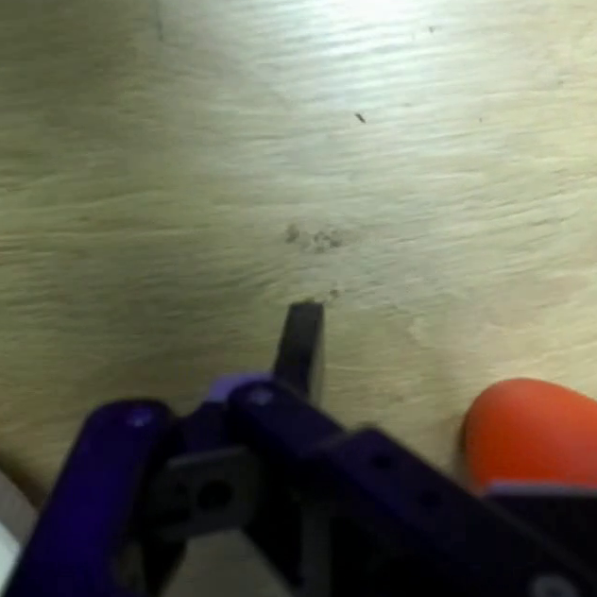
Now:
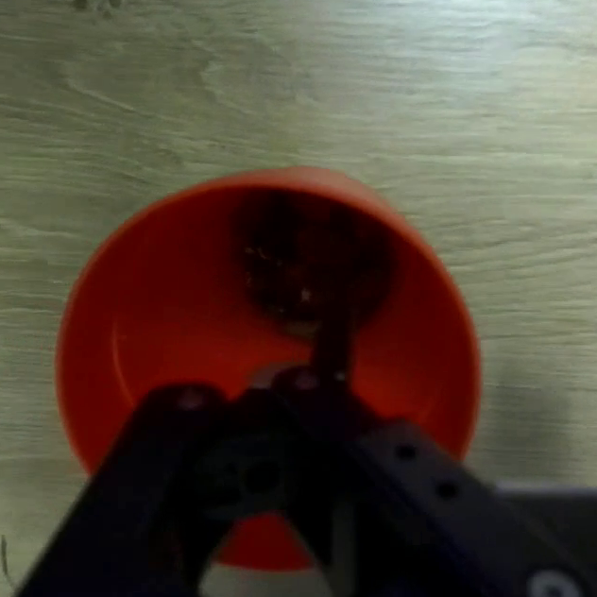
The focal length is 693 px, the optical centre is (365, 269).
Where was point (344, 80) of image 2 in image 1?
[517, 306]
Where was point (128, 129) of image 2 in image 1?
[361, 385]
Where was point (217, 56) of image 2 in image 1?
[420, 312]
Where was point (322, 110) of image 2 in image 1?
[505, 331]
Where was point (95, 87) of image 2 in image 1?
[330, 359]
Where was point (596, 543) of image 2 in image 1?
on the gripper
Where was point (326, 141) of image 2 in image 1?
[512, 353]
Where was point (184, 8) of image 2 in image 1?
[390, 285]
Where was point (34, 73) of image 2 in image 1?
hidden
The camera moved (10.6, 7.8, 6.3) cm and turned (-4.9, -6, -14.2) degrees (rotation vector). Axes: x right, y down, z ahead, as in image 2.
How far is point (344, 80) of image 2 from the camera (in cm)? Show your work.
Same point in image 1: (517, 306)
Lens distortion: small
Corrected for the turn = (517, 306) rotated by (4.9, 6, 14.2) degrees = (587, 294)
Shift in x = 587 - 344 = 243 px
Pixels from centre = 587 - 365 = 222 px
Depth = (focal length * move right - pixels from centre * move ahead) / shift = (693 * 10.6 - 222 * 6.3) / 243 = (7345.8 - 1398.6) / 243 = 5947.2 / 243 = 24.5 cm
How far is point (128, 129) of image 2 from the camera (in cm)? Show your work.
Same point in image 1: (361, 385)
Lens distortion: small
Corrected for the turn = (361, 385) rotated by (4.9, 6, 14.2) degrees = (412, 330)
Shift in x = 412 - 128 = 284 px
Pixels from centre = 412 - 365 = 47 px
Depth = (focal length * move right - pixels from centre * move ahead) / shift = (693 * 10.6 - 47 * 6.3) / 284 = (7345.8 - 296.1) / 284 = 7049.7 / 284 = 24.8 cm
